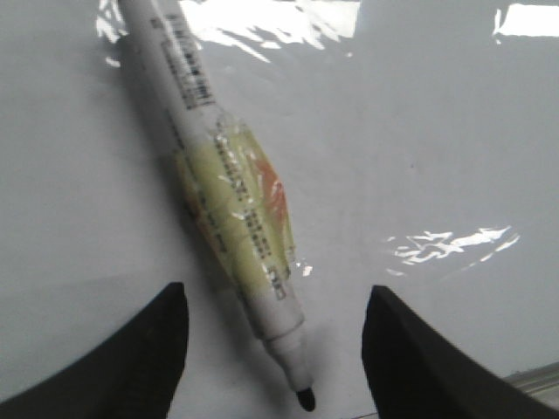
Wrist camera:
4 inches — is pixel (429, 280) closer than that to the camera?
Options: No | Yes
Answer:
No
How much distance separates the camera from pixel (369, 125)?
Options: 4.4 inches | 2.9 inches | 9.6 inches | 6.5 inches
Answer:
6.5 inches
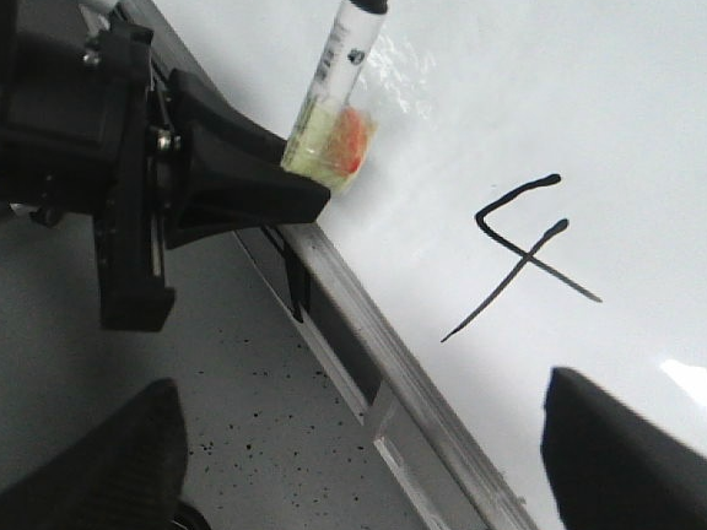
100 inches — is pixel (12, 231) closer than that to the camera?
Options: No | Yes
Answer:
Yes
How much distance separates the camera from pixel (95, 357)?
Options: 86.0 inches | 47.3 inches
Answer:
47.3 inches
